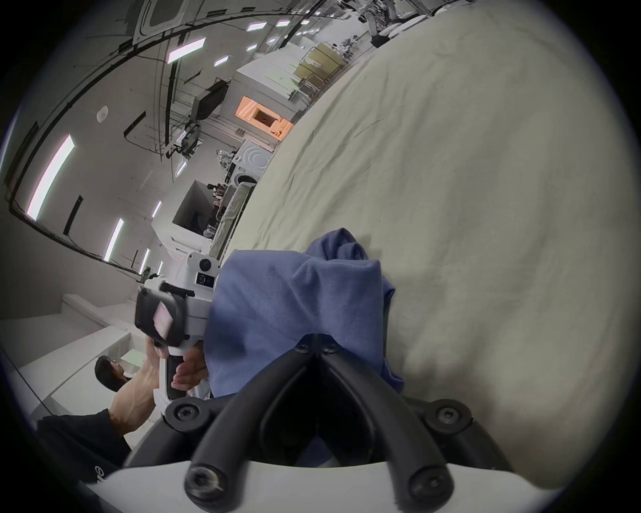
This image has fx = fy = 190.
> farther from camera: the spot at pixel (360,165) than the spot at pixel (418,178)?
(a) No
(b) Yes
(b)
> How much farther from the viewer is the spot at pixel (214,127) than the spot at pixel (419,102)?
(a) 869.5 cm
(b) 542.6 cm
(b)
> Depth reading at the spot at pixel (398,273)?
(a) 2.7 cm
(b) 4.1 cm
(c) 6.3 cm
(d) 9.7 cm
(d)
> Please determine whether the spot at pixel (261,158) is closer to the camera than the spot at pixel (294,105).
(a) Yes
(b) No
(a)
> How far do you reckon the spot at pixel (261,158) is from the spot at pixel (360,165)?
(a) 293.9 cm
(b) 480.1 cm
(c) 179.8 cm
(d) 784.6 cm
(a)
